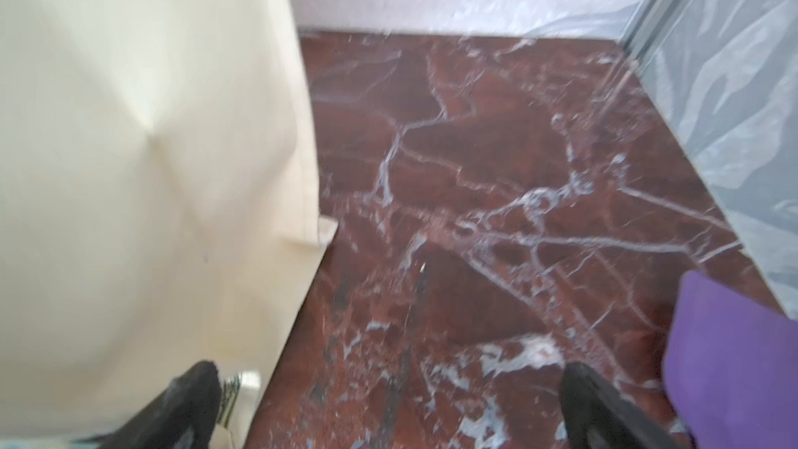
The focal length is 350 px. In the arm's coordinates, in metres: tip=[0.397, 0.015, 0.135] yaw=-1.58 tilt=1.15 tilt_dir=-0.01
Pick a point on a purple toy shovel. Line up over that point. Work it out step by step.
Purple toy shovel: pixel (741, 376)
Where the gripper would land: (387, 429)
Offset right in the image ≈ 0.205 m
Offset up in the image ≈ 0.025 m
Image right, in the arm's axes = (cos(yaw), sin(yaw)) = (cos(-1.58), sin(-1.58)) = (-0.009, -1.000)
Image up, in the arm's axes = (-sin(yaw), cos(yaw)) = (1.000, -0.009)
Move = offset right * image right + offset up * image up = 0.205 * (-0.009, -1.000) + 0.025 * (1.000, -0.009) = (0.023, -0.205) m
Goal = tip + move = (0.397, 0.015) + (0.023, -0.205) = (0.420, -0.190) m
Length of the move = sqrt(0.023^2 + (-0.205)^2) = 0.206 m
Lined up before the move (within 0.02 m)? 0.206 >= 0.02, so no
